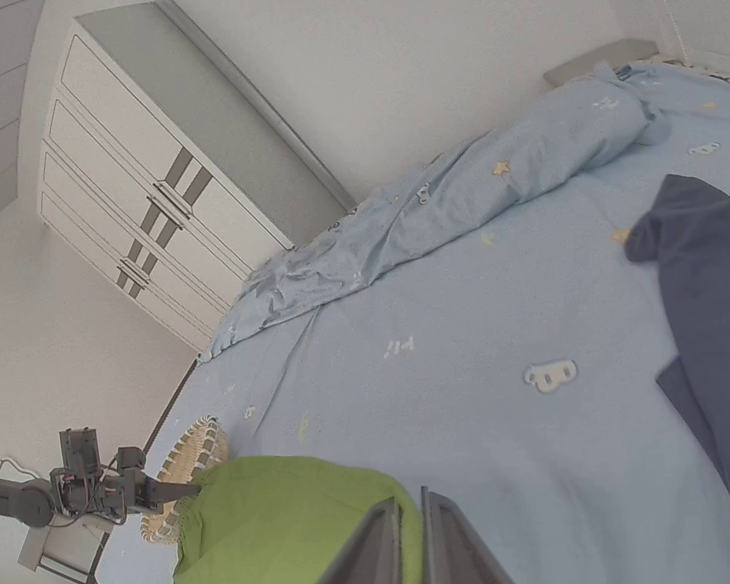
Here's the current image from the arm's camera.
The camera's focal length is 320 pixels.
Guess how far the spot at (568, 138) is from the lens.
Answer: I'd estimate 456 mm.
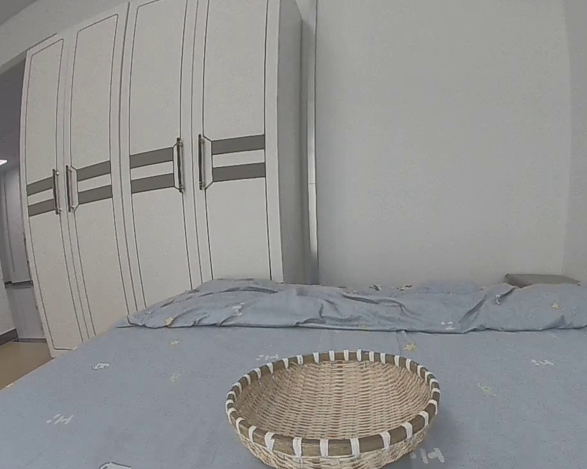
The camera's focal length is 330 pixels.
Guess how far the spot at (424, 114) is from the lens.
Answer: I'd estimate 1822 mm.
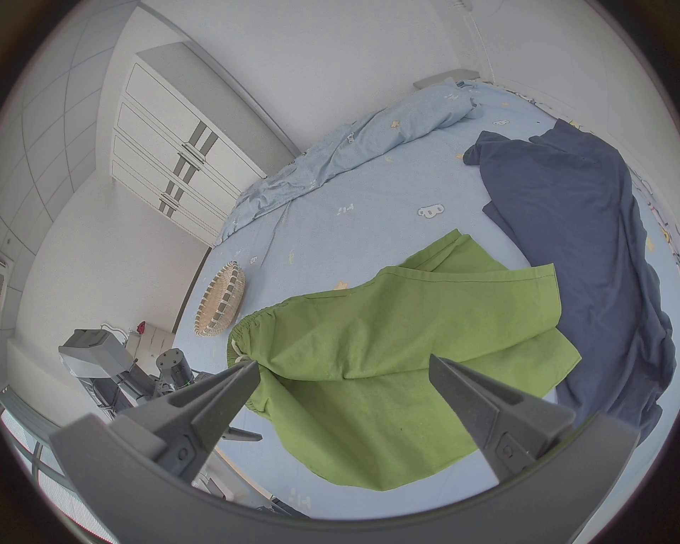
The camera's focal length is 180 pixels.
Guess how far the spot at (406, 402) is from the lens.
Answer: I'd estimate 191 mm.
